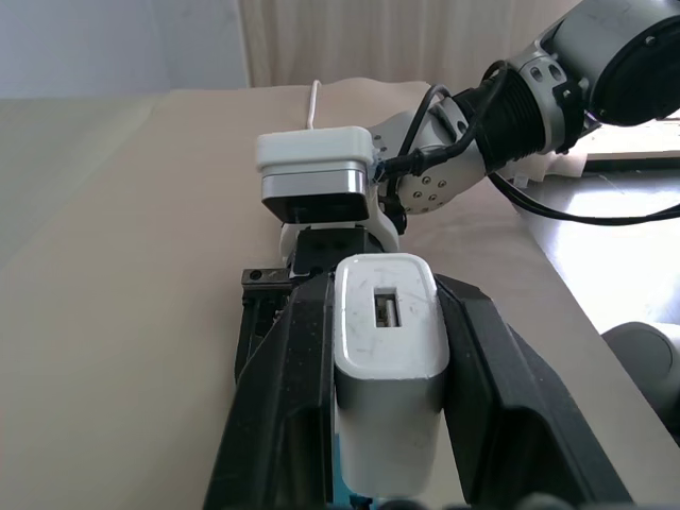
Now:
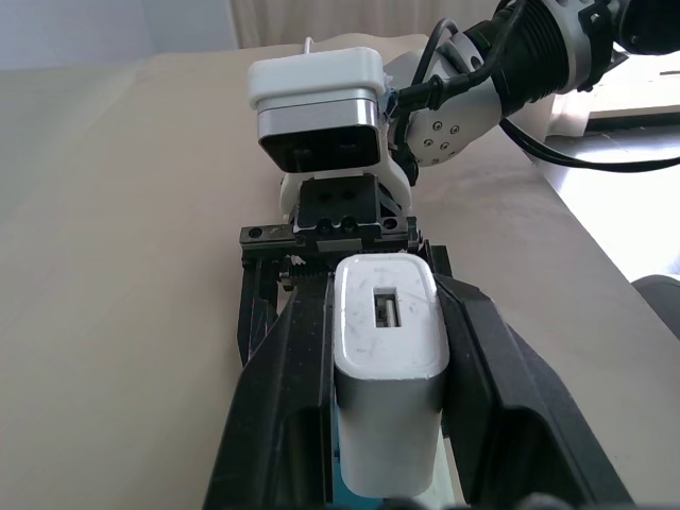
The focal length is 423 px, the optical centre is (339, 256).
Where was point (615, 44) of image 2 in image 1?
[588, 113]
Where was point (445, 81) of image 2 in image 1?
[426, 153]
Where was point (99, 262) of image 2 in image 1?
[107, 291]
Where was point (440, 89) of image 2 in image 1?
[421, 160]
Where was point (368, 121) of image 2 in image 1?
[357, 189]
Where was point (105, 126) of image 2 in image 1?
[120, 159]
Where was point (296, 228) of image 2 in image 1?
[292, 274]
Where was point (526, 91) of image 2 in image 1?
[507, 153]
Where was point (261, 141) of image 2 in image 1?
[264, 201]
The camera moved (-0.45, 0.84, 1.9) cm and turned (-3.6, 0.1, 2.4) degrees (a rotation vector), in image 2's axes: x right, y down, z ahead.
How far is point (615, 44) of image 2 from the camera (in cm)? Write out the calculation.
Same point in image 1: (588, 113)
Lens distortion: small
With the camera's turn undone = (588, 113) rotated by (3.6, -0.1, -2.4) degrees = (586, 72)
Shift in x = 586 - 615 = -29 px
Pixels from centre = 586 - 339 = 247 px
Depth = (focal length · move right - pixels from centre · move ahead) / shift = (423 · (-0.45) - 247 · 1.9) / (-29) = (-190.35 - 469.3) / (-29) = -659.65 / (-29) = 22.7 cm
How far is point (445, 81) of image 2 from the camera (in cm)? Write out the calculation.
Same point in image 1: (426, 153)
Lens distortion: small
With the camera's turn undone = (426, 153) rotated by (3.6, -0.1, -2.4) degrees = (422, 121)
Shift in y = 121 - 81 = 40 px
Pixels from centre = 121 - 256 = -135 px
Depth = (focal length · move down - pixels from centre · move ahead) / shift = (423 · 0.84 - (-135) · 1.9) / 40 = (355.32 - (-256.5)) / 40 = 611.82 / 40 = 15.3 cm
